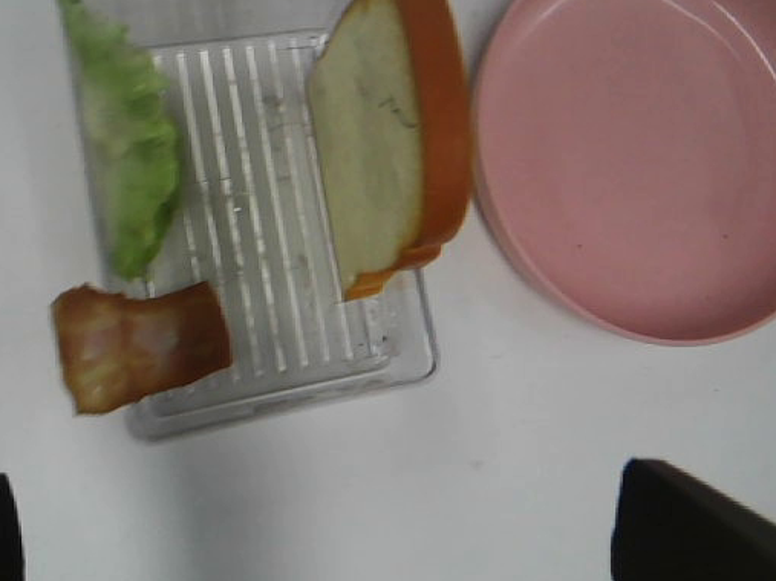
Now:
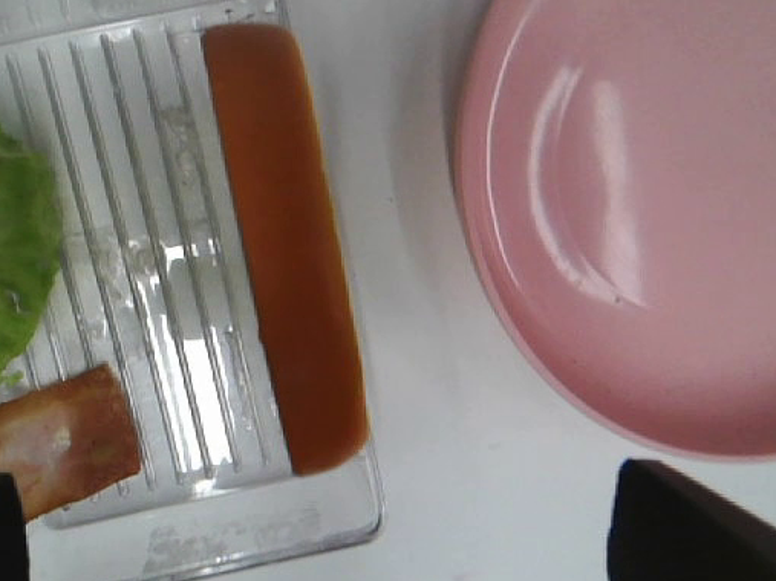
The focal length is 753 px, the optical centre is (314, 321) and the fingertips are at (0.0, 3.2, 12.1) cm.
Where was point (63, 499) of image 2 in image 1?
[170, 383]
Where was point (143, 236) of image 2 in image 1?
[245, 187]
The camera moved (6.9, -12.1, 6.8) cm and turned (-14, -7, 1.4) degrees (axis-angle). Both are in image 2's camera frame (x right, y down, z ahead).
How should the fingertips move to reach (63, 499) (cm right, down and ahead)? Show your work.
Match in image 1: (170, 383)
Lens distortion: small
Without the rotation = (170, 383) rotated by (14, 7, -1.4) degrees = (262, 200)
Shift in y = 200 − 499 = -299 px
Pixels from centre = 200 − 321 = -121 px
Depth = (focal length × move down − pixels from centre × move ahead) ÷ shift = (753 × (-12.1) − (-121) × 6.8) ÷ (-299) = (-9111.3 − (-822.8)) ÷ (-299) = -8288.5 ÷ (-299) = 27.7 cm
Right of the camera = (x − centre x) × depth ÷ focal length = (63 − 314) × 27.7 ÷ 753 = -9.2 cm
Down from the camera = (y − centre y) × depth ÷ focal length = (499 − 321) × 27.7 ÷ 753 = 6.5 cm
From the fingertips = (right, down, depth) − fingertips = (-9.2, 6.5, 27.7) − (0.0, 3.2, 12.1) = (-9.2, 3.3, 15.6) cm
Would closing now pinch that exact spot? no
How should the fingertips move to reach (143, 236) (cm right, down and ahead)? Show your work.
Match in image 1: (245, 187)
Lens distortion: small
Without the rotation = (245, 187) rotated by (14, 7, -1.4) degrees = (330, -14)
Shift in y = -14 − 236 = -250 px
Pixels from centre = -14 − 321 = -335 px
Depth = (focal length × move down − pixels from centre × move ahead) ÷ shift = (753 × (-12.1) − (-335) × 6.8) ÷ (-250) = (-9111.3 − (-2278)) ÷ (-250) = -6833.3 ÷ (-250) = 27.3 cm
Right of the camera = (x − centre x) × depth ÷ focal length = (143 − 314) × 27.3 ÷ 753 = -6.2 cm
Down from the camera = (y − centre y) × depth ÷ focal length = (236 − 321) × 27.3 ÷ 753 = -3.1 cm
From the fingertips = (right, down, depth) − fingertips = (-6.2, -3.1, 27.3) − (0.0, 3.2, 12.1) = (-6.2, -6.3, 15.2) cm
Would closing now pinch that exact spot? no
